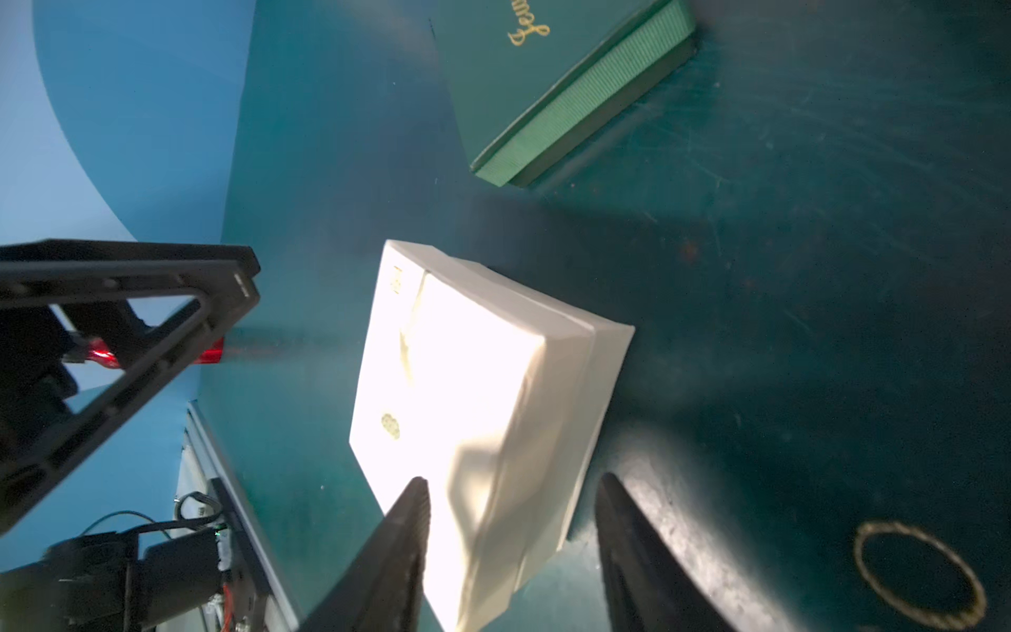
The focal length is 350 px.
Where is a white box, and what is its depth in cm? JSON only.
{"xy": [489, 367], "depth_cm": 9.8}
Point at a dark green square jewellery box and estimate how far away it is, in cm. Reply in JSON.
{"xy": [545, 64], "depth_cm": 12.1}
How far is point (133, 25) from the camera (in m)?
0.447
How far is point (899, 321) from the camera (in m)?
0.087
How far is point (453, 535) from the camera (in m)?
0.105
